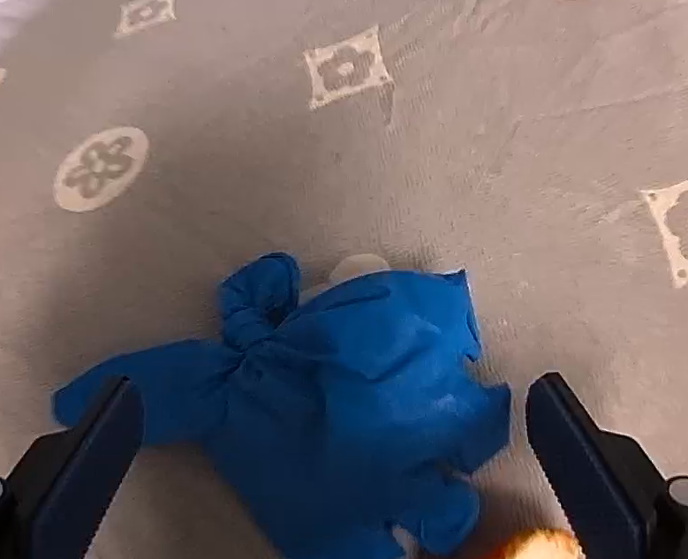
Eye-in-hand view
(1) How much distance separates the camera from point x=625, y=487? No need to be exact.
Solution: 8 centimetres
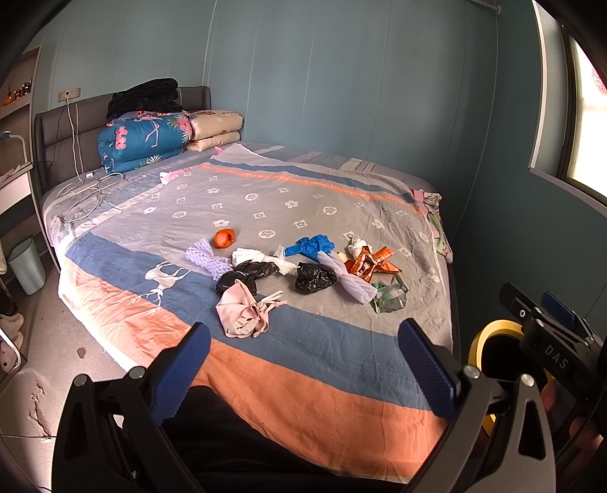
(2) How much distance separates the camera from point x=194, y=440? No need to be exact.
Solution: 17 centimetres
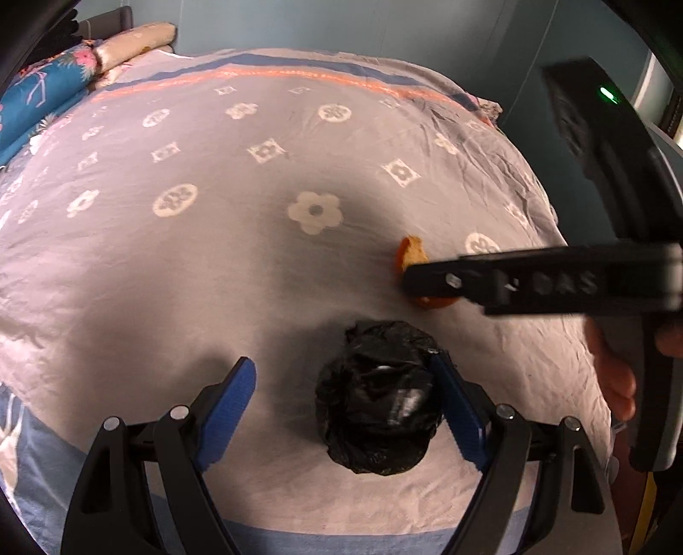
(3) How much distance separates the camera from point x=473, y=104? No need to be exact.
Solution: 44 centimetres
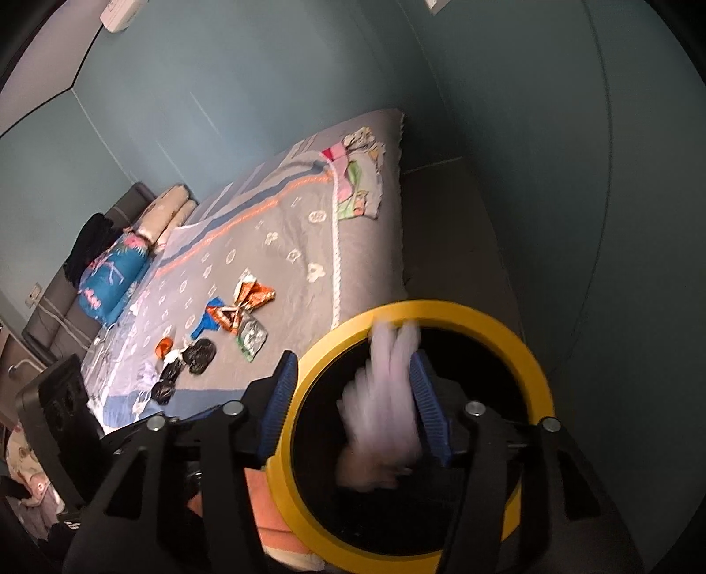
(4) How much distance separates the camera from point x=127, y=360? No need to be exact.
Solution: 77 centimetres
